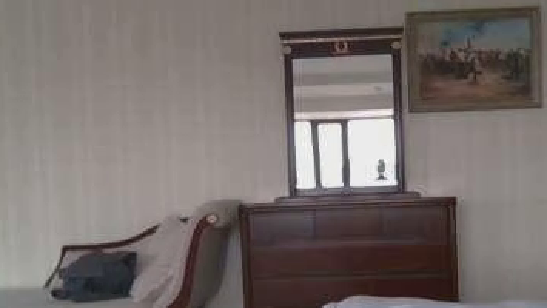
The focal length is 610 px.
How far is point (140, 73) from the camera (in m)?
3.701
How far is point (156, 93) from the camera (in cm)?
370.4
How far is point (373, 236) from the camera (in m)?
3.225
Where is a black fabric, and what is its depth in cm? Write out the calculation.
Pixel: (100, 276)
Endpoints: (60, 276), (133, 276)
Span in the image = 133 - 60 = 73 px
Real span ≈ 38.0 cm
Depth = focal length × real span / span in the image = 610 × 38.0 / 73 = 317.5 cm
